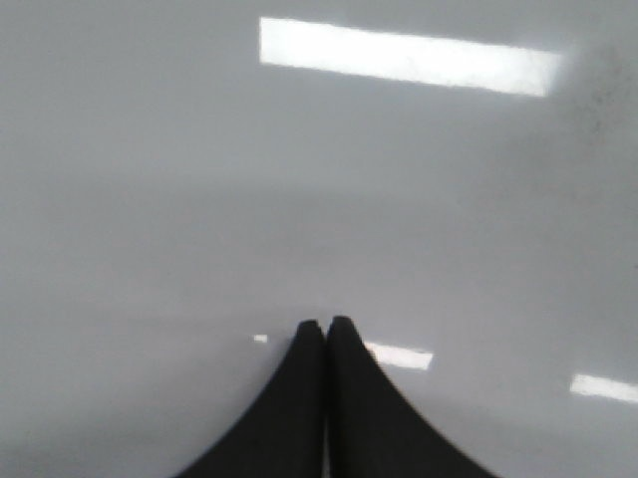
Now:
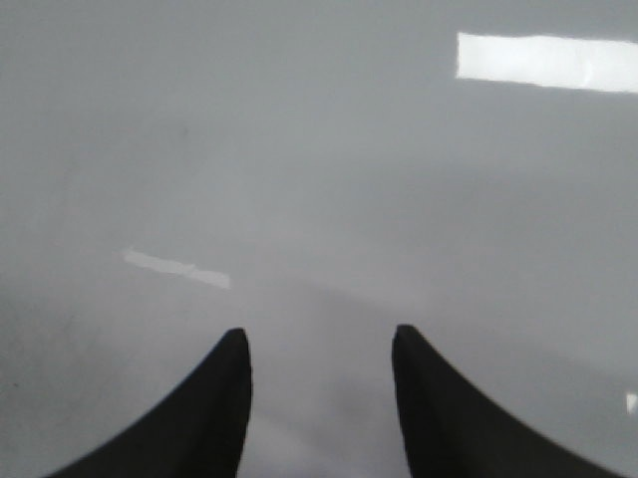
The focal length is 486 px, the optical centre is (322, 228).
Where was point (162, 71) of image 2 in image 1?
out of view
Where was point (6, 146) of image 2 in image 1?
out of view
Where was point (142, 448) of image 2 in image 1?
on the gripper
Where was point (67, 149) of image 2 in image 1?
out of view
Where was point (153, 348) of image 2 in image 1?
out of view
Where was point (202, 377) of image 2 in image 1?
on the gripper
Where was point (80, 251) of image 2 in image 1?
out of view
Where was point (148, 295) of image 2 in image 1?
out of view
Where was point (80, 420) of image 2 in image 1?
out of view
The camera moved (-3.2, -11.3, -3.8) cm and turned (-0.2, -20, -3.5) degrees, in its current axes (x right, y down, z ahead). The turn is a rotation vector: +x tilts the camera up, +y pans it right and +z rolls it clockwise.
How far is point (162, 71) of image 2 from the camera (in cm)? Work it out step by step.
In image 1: out of view, so can't triangulate
Depth by eye ≈ 23.4 cm
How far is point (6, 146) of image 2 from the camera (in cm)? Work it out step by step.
In image 1: out of view, so can't triangulate
Depth by eye ≈ 26.6 cm
